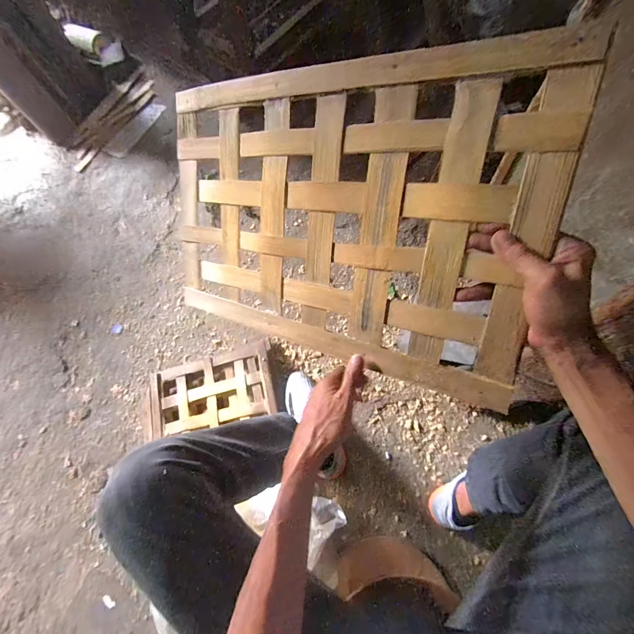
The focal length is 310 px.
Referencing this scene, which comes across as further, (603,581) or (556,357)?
(603,581)

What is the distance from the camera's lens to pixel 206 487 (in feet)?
1.323

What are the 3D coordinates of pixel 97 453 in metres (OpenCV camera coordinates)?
(-0.607, 0.378, 0.869)

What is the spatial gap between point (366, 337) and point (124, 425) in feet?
2.722

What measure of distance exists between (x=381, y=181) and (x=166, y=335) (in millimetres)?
857

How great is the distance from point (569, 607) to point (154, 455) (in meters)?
0.519

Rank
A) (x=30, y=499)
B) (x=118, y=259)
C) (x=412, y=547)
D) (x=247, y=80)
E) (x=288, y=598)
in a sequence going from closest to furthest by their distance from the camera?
(x=288, y=598) < (x=247, y=80) < (x=412, y=547) < (x=30, y=499) < (x=118, y=259)

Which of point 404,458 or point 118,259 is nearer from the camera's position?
point 404,458

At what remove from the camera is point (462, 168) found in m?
0.318

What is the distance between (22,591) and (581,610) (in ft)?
3.789

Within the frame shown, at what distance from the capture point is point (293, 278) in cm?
45.4

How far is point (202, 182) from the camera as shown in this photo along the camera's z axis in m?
0.516

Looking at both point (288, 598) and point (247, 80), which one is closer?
point (288, 598)

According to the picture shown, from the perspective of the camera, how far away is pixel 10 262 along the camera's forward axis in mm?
1136

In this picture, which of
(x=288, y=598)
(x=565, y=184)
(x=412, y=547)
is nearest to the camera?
(x=565, y=184)

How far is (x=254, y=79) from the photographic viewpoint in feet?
1.359

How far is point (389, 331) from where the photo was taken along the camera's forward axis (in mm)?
398

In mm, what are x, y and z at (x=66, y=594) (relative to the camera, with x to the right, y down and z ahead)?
(-609, 676, 765)

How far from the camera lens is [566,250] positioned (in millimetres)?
287

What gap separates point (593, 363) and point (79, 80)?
5.838 feet

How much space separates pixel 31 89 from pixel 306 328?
4.807 feet

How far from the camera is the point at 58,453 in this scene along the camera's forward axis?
880 mm

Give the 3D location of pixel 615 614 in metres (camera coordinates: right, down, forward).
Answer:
(0.321, 0.320, 0.338)
